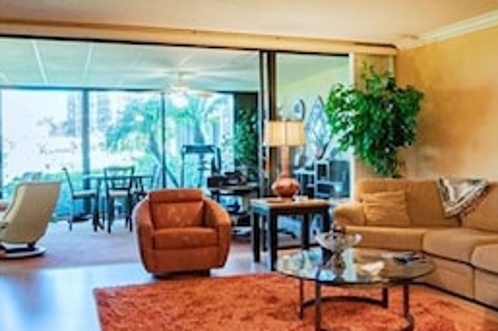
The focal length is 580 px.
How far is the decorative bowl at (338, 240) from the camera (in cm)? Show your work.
Endpoints: (316, 238), (359, 242)
Real size: about 30.2 cm
Size in the image = sqrt((359 - 316)^2 + (242 - 238)^2) = 43 px
Depth = focal length * real size / size in the image = 580 * 30.2 / 43 = 407.3 cm
